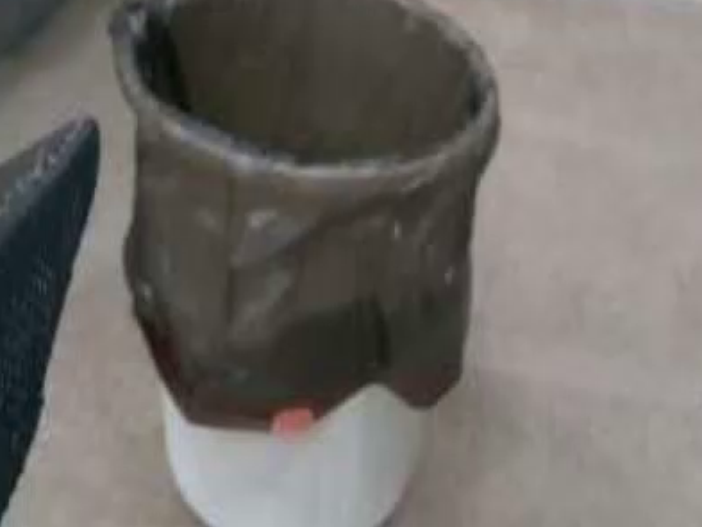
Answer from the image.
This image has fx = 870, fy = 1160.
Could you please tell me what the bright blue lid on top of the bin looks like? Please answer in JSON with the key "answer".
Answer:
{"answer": "The bin has no lid; its top is open, with a dark bag folded over the rim."}
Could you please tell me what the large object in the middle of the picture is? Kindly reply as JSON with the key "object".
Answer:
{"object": "trash can"}
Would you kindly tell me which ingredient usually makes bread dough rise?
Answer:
Yeast
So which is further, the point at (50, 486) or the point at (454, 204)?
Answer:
The farther one is the point at (50, 486).
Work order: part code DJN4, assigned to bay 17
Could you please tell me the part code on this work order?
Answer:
DJN4
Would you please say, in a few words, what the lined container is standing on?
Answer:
The beige floor
